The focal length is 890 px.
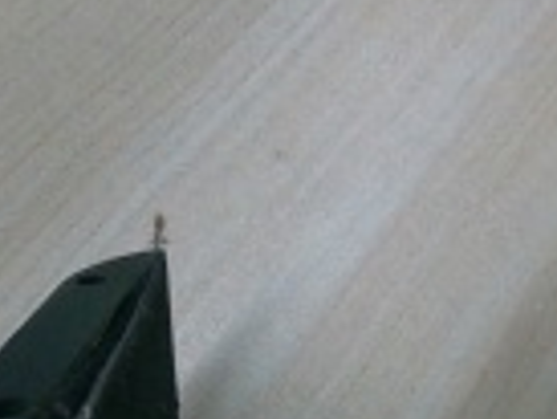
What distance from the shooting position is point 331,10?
14.1cm

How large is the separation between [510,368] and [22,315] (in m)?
0.07

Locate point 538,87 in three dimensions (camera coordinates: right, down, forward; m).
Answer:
(0.040, -0.019, 0.133)

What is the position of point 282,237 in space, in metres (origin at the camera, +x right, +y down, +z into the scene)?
(0.001, 0.004, 0.125)

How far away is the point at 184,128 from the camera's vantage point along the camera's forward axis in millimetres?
133

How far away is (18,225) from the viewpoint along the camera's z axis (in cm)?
12.8

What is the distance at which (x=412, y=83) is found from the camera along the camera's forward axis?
0.442 feet

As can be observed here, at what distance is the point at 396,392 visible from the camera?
0.378 feet

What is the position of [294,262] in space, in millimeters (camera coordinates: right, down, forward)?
(3, 7, 124)

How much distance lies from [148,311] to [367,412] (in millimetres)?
41

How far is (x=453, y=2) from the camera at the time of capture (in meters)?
0.14

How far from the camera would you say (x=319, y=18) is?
140mm

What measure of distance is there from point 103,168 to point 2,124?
0.02 m

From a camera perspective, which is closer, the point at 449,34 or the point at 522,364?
the point at 522,364

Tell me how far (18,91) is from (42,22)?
0.01m

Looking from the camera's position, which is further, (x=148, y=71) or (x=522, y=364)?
(x=148, y=71)

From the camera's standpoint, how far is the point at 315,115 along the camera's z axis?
0.436 feet

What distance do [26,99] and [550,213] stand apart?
0.08 meters

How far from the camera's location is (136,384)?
0.08 metres
